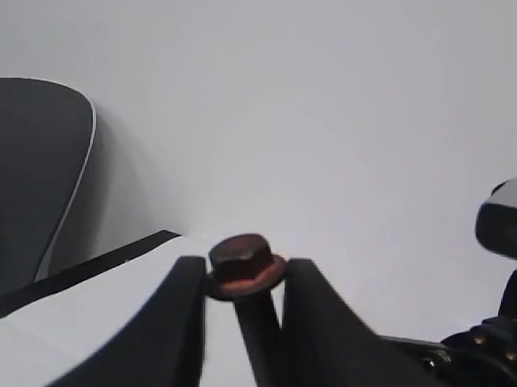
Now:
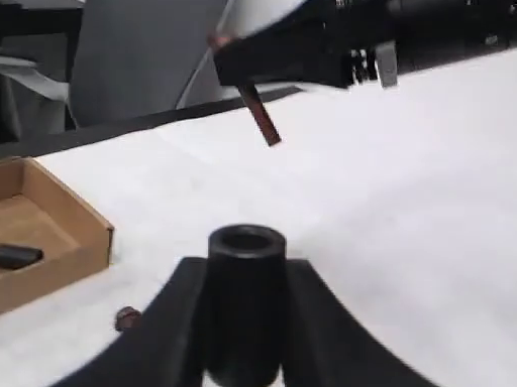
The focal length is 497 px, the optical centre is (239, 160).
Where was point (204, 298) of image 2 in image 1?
on the gripper
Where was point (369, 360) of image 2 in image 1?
on the gripper
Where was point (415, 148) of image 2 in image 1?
hidden
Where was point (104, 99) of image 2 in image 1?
out of view
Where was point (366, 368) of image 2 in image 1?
on the gripper
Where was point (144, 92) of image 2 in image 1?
[1, 255]
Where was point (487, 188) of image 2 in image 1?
hidden
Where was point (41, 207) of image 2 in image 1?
out of view
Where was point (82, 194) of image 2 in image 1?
out of view
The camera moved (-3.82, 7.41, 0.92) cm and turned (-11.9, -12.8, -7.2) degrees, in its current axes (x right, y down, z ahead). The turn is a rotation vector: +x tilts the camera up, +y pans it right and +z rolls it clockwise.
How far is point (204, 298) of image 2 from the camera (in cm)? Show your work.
In image 1: it moves with the camera, so can't triangulate
Depth ≈ 10.2 cm
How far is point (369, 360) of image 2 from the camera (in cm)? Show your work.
In image 1: it moves with the camera, so can't triangulate
Depth ≈ 7.5 cm
